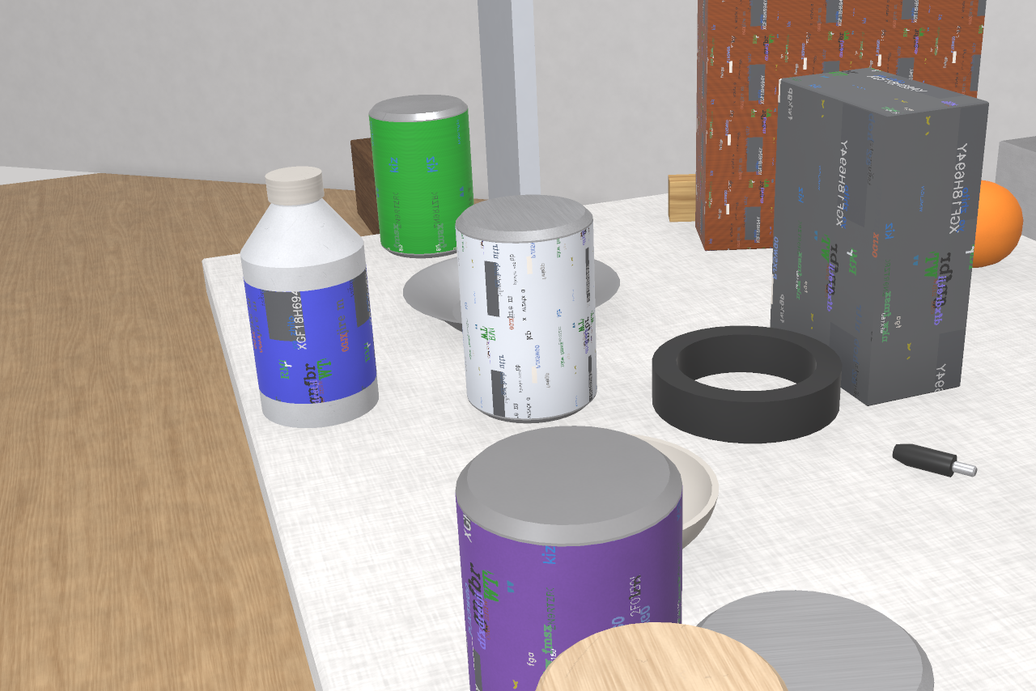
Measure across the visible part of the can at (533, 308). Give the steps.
Real span: about 7.1 cm
Edges: (461, 311), (594, 306)
Span in pixels = sqrt((594 - 461)^2 + (311 - 306)^2) = 133 px
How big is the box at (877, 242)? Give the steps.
Real span: about 18.6 cm
Edges: (871, 405), (884, 72)
Span in pixels = sqrt((884 - 871)^2 + (405 - 72)^2) = 333 px
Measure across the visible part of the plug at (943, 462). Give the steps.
Real span: about 4.0 cm
Edges: (893, 450), (976, 471)
Span in pixels = sqrt((976 - 893)^2 + (471 - 450)^2) = 86 px
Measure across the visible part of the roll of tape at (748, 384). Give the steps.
Real span: about 9.9 cm
Edges: (652, 384), (840, 384)
Span in pixels = 840 - 652 = 188 px
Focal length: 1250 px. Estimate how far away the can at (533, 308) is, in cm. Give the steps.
Distance = focal length * real span / span in pixels = 1250 * 7.1 / 133 = 66.7 cm
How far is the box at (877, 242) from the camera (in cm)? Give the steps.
Distance = focal length * real span / span in pixels = 1250 * 18.6 / 333 = 69.8 cm
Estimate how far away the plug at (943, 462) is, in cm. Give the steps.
Distance = focal length * real span / span in pixels = 1250 * 4.0 / 86 = 58.1 cm
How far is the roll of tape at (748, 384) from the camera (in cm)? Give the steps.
Distance = focal length * real span / span in pixels = 1250 * 9.9 / 188 = 65.8 cm
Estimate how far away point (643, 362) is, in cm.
75.3
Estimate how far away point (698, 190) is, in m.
0.953
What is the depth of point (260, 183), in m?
4.654
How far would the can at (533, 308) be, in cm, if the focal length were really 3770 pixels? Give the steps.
Distance = focal length * real span / span in pixels = 3770 * 7.1 / 133 = 201.3 cm
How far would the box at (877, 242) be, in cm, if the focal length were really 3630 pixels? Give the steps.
Distance = focal length * real span / span in pixels = 3630 * 18.6 / 333 = 202.8 cm
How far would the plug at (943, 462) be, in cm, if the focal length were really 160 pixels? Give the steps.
Distance = focal length * real span / span in pixels = 160 * 4.0 / 86 = 7.4 cm
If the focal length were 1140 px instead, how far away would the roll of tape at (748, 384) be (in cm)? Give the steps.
Distance = focal length * real span / span in pixels = 1140 * 9.9 / 188 = 60.0 cm
